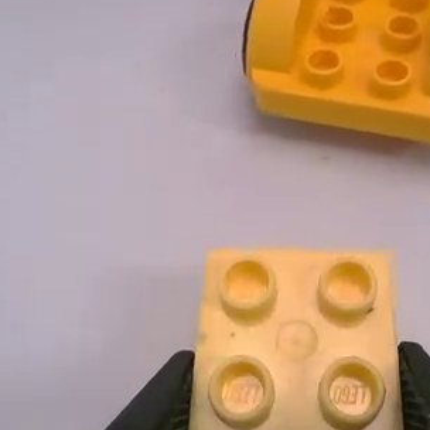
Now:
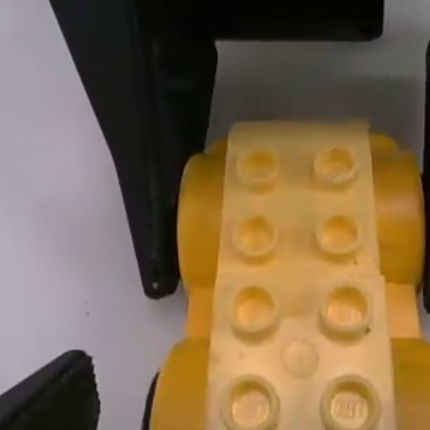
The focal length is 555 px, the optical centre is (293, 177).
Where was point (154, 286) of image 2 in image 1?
moved
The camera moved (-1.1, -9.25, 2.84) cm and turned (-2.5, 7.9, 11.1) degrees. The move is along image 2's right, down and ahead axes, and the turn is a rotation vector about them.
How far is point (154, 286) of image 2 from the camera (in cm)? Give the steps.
Match in image 1: it moved, so can't triangulate
Estimated depth ~ 12.9 cm
